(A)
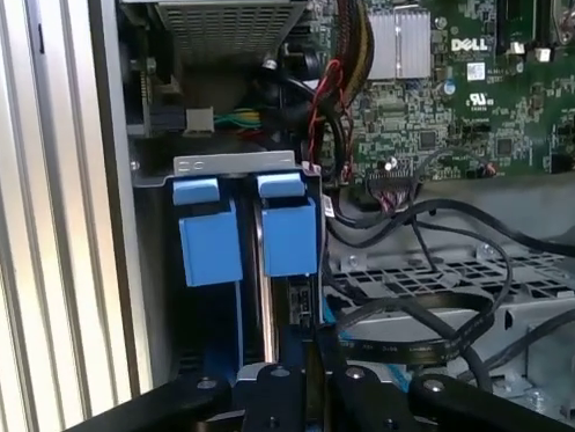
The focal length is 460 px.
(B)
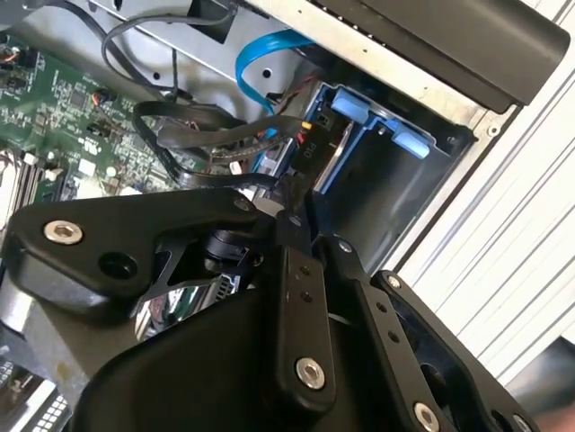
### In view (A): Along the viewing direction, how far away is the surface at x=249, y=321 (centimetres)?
Estimated at 20.5 cm.

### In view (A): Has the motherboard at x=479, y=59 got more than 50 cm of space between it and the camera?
no

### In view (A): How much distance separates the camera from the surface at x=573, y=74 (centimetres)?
Close to 33.1 cm.

